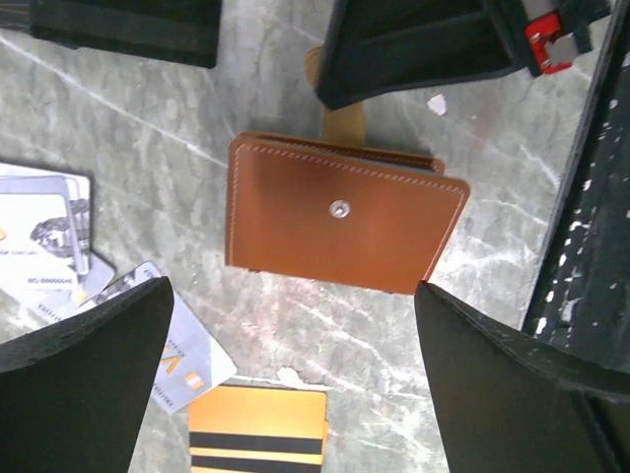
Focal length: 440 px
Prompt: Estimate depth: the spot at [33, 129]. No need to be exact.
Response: About 22 centimeters from the camera.

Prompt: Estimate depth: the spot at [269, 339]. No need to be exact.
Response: About 26 centimeters from the camera.

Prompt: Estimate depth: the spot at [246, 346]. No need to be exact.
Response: About 26 centimeters from the camera.

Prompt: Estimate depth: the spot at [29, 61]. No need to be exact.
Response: About 21 centimeters from the camera.

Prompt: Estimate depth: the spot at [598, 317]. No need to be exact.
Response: About 25 centimeters from the camera.

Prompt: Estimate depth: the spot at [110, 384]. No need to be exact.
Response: About 10 centimeters from the camera.

